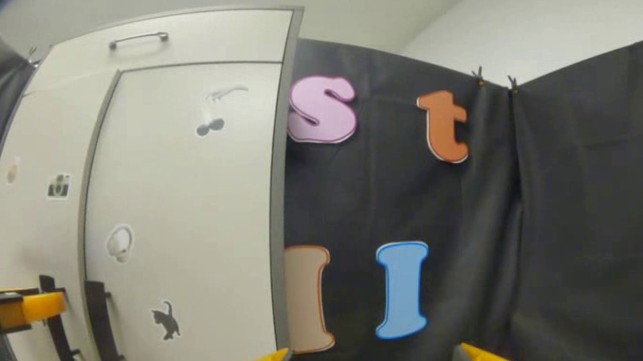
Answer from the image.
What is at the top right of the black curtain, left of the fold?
It is an orange cutout of the letter t.
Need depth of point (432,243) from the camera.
793 millimetres.
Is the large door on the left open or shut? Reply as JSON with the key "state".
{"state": "shut"}
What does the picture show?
A white cabinet with stickers on it stands beside a black curtain decorated with colorful letter cutouts.
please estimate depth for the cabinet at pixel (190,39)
407 millimetres.
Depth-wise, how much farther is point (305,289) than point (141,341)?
442 millimetres.
